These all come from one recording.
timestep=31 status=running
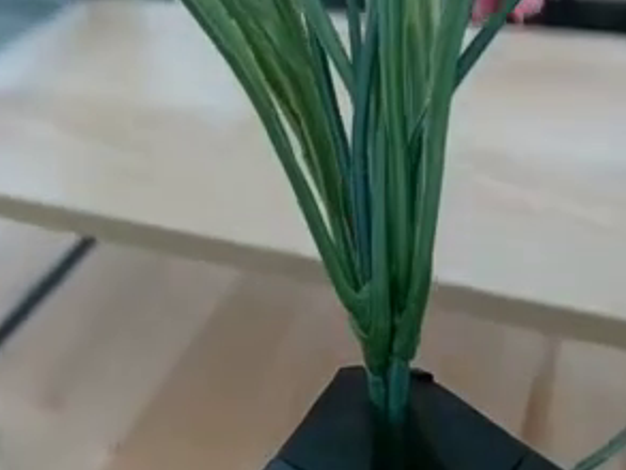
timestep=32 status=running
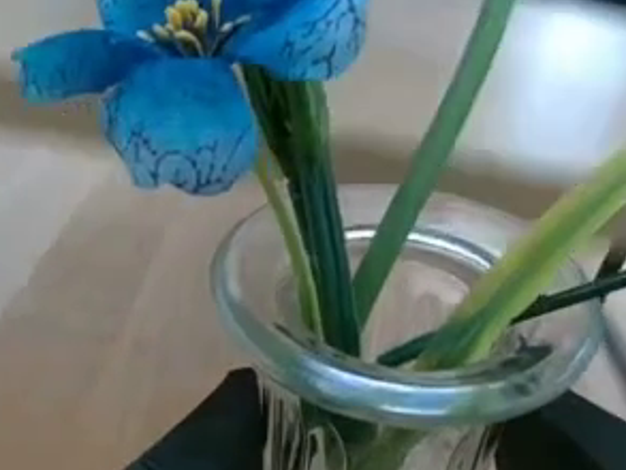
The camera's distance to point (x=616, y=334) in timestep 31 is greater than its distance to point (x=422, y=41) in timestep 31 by 10.4 centimeters.
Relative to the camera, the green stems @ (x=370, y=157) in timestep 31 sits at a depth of 9.5 centimeters.
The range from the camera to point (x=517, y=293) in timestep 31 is 20.9 centimeters.
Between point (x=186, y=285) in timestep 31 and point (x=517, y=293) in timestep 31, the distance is 27.4 centimeters.
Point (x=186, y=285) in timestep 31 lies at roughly 44.2 centimeters from the camera.
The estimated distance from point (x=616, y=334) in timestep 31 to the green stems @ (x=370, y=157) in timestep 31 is 13.8 centimeters.
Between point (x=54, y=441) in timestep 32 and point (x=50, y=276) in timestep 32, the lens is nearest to point (x=54, y=441) in timestep 32.
